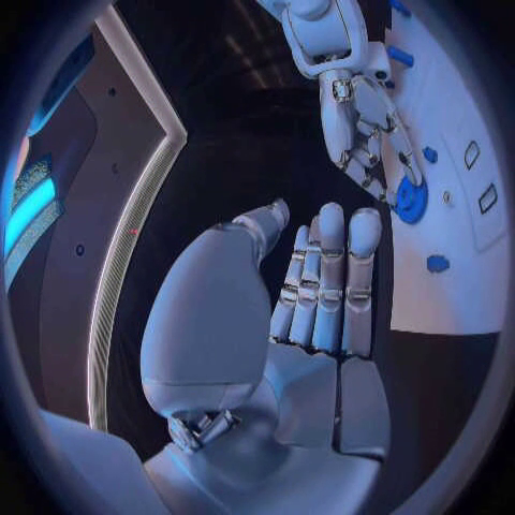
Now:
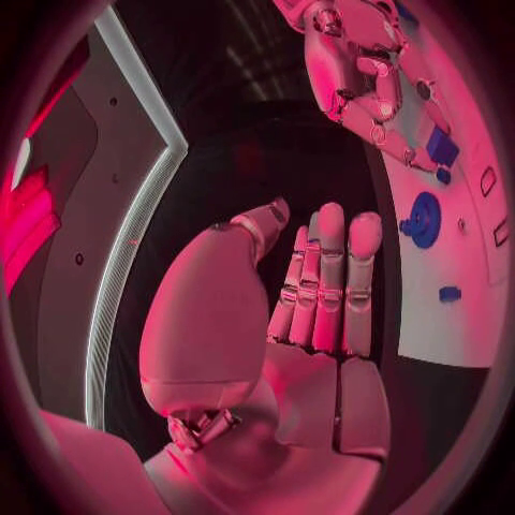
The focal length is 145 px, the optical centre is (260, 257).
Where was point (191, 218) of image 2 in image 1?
[191, 206]
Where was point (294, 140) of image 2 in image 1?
[294, 128]
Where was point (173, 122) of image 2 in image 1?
[172, 111]
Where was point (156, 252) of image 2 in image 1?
[156, 241]
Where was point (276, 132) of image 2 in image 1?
[276, 120]
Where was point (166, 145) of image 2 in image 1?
[165, 134]
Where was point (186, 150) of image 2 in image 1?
[185, 139]
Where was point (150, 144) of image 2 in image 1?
[149, 133]
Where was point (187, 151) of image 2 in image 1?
[186, 140]
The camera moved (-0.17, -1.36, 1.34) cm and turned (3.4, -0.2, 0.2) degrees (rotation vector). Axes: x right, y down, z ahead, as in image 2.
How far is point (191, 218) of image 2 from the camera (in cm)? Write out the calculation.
In image 1: (191, 206)
Lens distortion: too large to triangulate
Estimated depth ≈ 109.9 cm
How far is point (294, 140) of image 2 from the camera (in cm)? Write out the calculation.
In image 1: (294, 128)
Lens distortion: too large to triangulate
Estimated depth ≈ 102.8 cm
